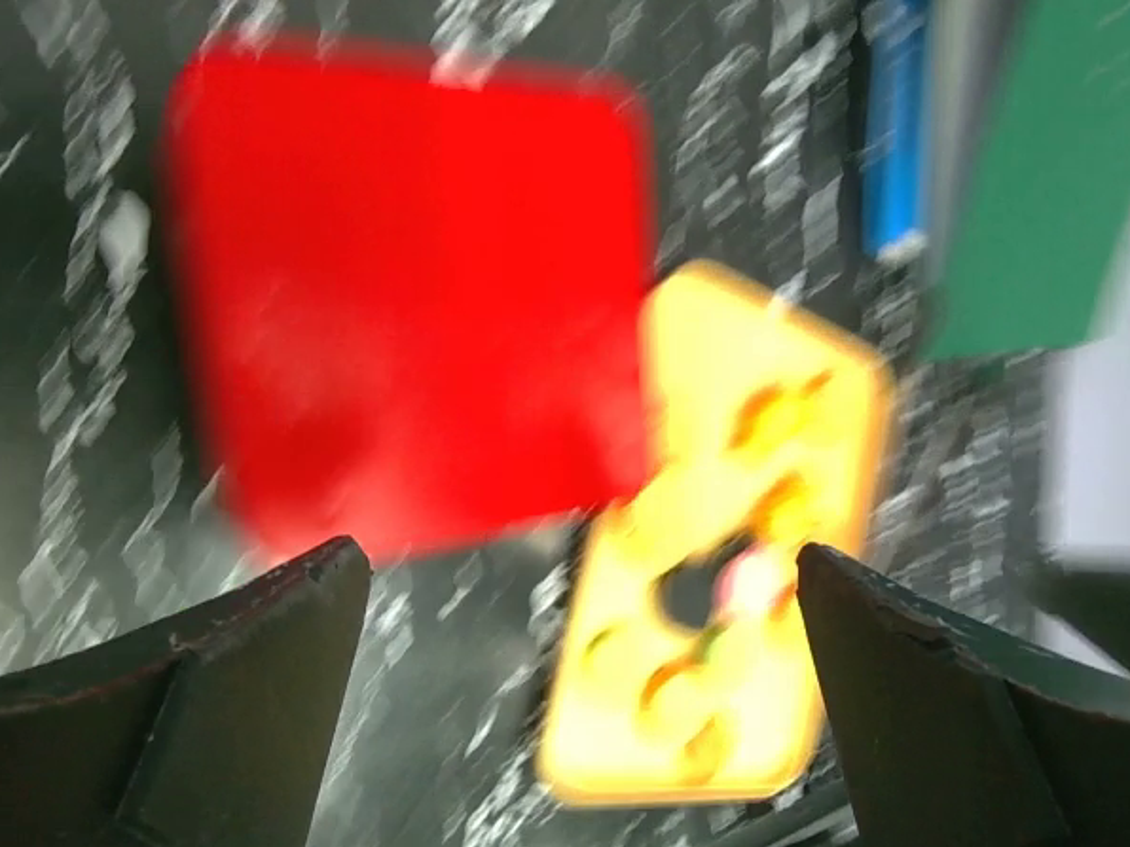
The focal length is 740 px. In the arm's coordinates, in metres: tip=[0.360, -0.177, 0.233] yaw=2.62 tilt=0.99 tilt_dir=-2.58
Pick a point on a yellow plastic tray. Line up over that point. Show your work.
Yellow plastic tray: pixel (666, 711)
Spot straight below the gripper: (355, 499)
Gap right in the image ≈ 0.202 m
Gap up in the image ≈ -0.138 m
Image right, in the arm's axes = (cos(yaw), sin(yaw)) = (cos(2.62), sin(2.62)) = (-0.867, 0.498)
Image up, in the arm's axes = (-sin(yaw), cos(yaw)) = (-0.498, -0.867)
Move = gap right × image right + gap up × image up = 0.202 × (-0.867, 0.498) + (-0.138) × (-0.498, -0.867) = (-0.106, 0.220) m
New position = tip + move = (0.360, -0.177) + (-0.106, 0.220) = (0.254, 0.043) m
Length of the move = √((-0.106)² + 0.220²) = 0.244 m
Lined up before moving (within 0.02 m)? 0.244 ≥ 0.02, so no
